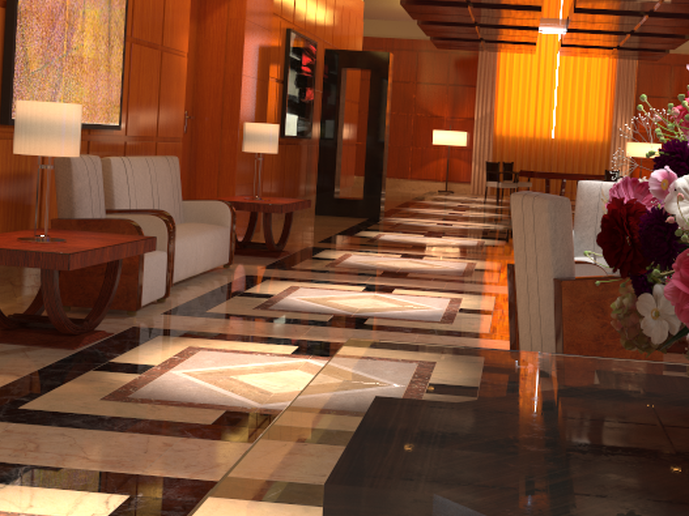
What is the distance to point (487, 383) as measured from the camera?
214cm

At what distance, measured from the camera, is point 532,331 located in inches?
232

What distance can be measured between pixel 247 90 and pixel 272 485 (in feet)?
37.8

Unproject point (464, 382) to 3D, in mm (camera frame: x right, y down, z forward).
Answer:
(222, 227, 2143)

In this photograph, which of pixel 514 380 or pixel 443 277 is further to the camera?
pixel 443 277

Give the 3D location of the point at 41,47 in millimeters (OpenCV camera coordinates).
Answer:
(-1959, -1366, 7570)

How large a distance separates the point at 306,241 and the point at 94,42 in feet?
16.4

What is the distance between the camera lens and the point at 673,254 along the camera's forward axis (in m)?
1.54

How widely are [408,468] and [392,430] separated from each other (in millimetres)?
198

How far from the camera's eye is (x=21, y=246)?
5.97 m

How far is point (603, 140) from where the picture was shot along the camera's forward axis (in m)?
27.8

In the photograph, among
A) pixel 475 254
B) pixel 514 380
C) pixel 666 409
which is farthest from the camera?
pixel 475 254

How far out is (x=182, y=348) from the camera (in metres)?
6.34

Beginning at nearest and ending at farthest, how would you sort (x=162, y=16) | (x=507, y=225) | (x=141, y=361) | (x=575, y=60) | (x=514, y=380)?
(x=514, y=380) < (x=141, y=361) < (x=162, y=16) < (x=507, y=225) < (x=575, y=60)

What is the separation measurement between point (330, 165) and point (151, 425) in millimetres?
12779

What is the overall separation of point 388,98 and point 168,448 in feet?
43.7

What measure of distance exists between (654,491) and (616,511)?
0.11m

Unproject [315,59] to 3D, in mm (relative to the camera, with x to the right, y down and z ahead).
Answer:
(-428, -2955, 17133)

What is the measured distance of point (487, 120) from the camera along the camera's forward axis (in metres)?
28.2

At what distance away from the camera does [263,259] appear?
10943mm

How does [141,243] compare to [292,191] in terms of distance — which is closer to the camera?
[141,243]

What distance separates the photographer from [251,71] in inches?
506

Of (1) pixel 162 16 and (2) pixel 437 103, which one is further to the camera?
(2) pixel 437 103
